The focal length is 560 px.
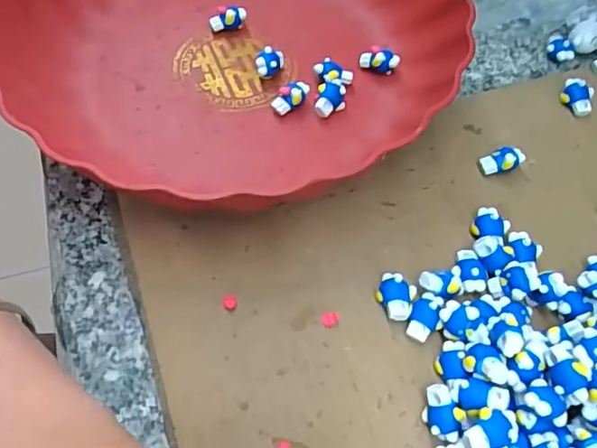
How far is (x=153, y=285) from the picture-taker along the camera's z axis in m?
0.262

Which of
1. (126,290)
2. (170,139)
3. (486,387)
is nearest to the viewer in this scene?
(486,387)

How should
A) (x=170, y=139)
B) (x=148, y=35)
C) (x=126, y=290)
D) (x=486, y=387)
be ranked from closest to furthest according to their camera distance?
(x=486, y=387) < (x=126, y=290) < (x=170, y=139) < (x=148, y=35)

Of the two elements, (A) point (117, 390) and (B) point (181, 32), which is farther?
(B) point (181, 32)

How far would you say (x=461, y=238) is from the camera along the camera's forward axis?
27.6 centimetres

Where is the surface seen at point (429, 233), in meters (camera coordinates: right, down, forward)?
(0.065, 0.005, 0.278)

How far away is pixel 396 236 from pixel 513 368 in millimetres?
83

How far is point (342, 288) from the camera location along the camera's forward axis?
0.859 ft

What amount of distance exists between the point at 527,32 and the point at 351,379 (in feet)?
0.843

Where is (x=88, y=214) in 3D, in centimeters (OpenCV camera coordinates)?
(-10.4, -0.5, 27.8)

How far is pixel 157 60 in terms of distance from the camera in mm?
324

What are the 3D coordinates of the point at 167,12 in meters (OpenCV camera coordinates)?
(-0.083, -0.135, 0.357)

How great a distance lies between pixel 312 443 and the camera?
0.227 metres

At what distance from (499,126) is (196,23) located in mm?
191

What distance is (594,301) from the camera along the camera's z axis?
249mm

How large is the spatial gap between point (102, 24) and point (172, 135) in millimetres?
92

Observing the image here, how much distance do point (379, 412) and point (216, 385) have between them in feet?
0.228

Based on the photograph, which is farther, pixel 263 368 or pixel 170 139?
pixel 170 139

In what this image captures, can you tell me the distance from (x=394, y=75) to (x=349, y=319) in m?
0.153

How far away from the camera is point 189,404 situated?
231 millimetres

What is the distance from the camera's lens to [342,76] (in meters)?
0.315

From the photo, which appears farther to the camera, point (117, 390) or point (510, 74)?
point (510, 74)

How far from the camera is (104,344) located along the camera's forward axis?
0.245 meters
